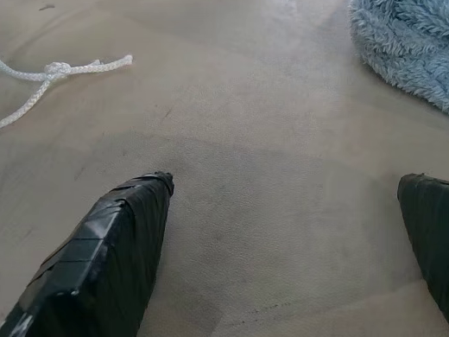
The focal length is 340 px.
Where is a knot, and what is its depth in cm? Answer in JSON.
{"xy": [59, 69], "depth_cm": 15.4}
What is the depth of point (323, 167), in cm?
11.5
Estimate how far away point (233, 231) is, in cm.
10.0
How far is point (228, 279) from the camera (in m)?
0.090
